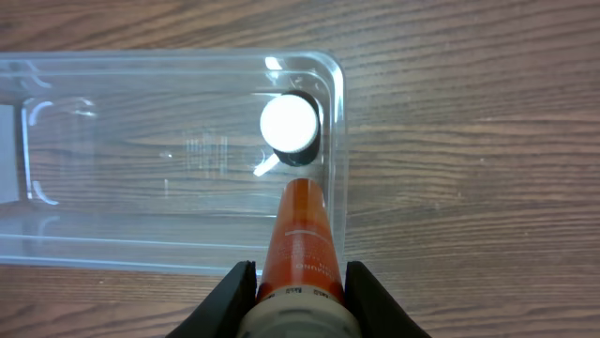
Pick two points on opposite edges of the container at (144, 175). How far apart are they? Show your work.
Real size ≈ 20.8 cm
Edges: (173, 51), (173, 271)
Size in pixels = 271 - 51 = 220 px
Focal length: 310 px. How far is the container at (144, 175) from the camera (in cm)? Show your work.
Depth = focal length × real size / size in pixels = 310 × 20.8 / 220 = 29.3 cm
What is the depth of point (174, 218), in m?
0.29
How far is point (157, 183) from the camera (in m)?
0.29
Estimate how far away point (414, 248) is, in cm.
26.8
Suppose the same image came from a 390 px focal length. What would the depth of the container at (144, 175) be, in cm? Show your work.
Depth = focal length × real size / size in pixels = 390 × 20.8 / 220 = 36.9 cm
